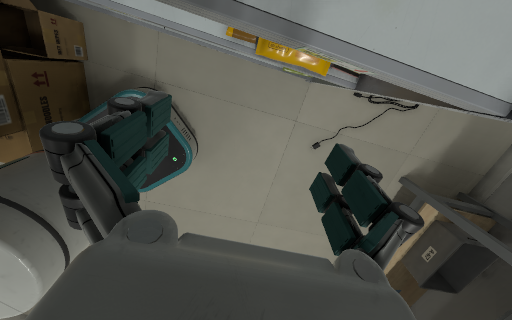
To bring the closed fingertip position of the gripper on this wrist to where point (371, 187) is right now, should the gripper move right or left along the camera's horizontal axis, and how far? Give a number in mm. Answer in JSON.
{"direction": "right", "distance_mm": 66}

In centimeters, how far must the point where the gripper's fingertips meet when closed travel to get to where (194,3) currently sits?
15.1

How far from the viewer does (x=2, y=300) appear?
15.76 inches

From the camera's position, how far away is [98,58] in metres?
0.975

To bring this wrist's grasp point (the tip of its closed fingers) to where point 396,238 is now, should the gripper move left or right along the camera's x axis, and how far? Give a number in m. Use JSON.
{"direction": "right", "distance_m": 0.063}

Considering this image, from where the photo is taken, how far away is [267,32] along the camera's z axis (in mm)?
198

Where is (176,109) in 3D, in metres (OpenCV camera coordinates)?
(-0.446, -0.283, 1.094)

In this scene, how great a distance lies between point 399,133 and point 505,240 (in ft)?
3.060

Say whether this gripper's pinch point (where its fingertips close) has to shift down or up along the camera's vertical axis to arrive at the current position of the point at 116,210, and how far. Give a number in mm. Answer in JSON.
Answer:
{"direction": "down", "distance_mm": 23}

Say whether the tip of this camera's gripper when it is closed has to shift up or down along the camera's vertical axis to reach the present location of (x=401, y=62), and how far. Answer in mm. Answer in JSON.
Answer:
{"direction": "up", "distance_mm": 97}

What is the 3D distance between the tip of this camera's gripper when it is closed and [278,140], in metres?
1.064

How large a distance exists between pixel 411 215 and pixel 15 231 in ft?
1.966

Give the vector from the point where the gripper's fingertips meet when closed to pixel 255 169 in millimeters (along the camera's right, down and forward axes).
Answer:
(1, 71, 1126)

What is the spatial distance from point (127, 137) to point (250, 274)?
80mm

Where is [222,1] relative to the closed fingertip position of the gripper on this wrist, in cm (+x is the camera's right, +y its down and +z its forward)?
(-2.7, -14.0, 3.4)

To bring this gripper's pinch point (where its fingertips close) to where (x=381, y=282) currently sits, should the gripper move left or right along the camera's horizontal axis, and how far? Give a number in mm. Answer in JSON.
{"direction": "right", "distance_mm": 40}

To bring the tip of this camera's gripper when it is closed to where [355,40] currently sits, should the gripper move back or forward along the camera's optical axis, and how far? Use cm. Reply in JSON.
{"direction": "forward", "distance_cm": 5.2}

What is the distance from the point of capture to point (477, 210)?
1.198 metres

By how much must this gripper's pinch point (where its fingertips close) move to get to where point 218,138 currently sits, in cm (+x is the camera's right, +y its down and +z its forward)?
(-22.2, -12.1, 102.7)

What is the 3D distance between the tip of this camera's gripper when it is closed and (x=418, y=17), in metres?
0.218
